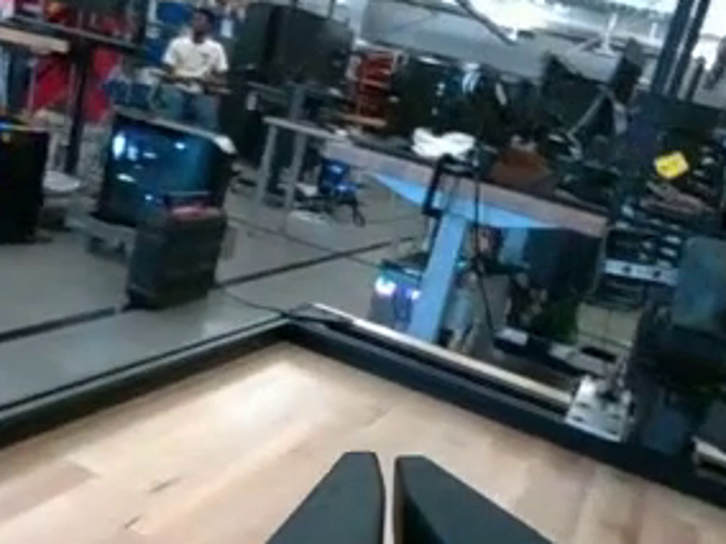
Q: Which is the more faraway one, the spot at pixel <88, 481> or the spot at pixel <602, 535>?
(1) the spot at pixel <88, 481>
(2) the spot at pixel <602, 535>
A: (2)
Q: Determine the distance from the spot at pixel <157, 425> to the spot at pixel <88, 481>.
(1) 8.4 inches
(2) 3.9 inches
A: (2)
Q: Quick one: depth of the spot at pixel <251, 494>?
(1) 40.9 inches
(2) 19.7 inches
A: (2)
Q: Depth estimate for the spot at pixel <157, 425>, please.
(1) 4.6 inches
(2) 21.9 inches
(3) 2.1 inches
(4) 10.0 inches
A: (2)
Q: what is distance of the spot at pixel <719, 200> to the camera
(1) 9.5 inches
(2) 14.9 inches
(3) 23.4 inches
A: (3)
